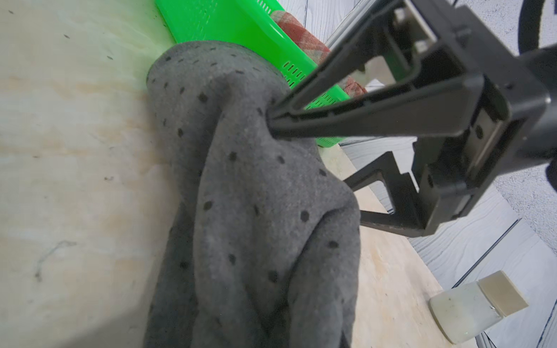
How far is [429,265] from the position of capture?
0.54m

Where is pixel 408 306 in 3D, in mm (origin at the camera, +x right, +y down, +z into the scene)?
(161, 152, 280)

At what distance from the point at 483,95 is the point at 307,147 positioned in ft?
0.23

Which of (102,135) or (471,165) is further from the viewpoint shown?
(102,135)

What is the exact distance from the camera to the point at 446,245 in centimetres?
53.4

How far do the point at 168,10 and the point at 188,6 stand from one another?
37 mm

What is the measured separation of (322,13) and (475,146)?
2.071ft

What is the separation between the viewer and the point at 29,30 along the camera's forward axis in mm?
135

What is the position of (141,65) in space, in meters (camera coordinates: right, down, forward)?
(-0.101, -0.076, 0.186)

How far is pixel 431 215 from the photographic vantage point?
0.425 feet

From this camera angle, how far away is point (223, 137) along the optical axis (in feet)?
0.35

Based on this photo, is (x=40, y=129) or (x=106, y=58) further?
(x=106, y=58)

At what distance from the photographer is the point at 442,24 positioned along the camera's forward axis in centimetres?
8.5

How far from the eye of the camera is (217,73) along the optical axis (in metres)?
0.12

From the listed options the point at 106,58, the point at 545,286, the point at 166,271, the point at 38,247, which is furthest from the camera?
the point at 545,286

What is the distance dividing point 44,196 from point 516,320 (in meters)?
0.77

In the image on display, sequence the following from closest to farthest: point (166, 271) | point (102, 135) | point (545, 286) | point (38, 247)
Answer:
1. point (38, 247)
2. point (166, 271)
3. point (102, 135)
4. point (545, 286)

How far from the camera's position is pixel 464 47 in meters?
0.08

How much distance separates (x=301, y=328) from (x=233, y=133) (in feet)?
0.24

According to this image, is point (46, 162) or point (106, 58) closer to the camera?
point (46, 162)

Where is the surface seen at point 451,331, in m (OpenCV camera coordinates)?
(0.239, 0.203, 0.308)

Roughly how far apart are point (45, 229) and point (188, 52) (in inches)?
4.60

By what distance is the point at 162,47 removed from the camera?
0.735 feet
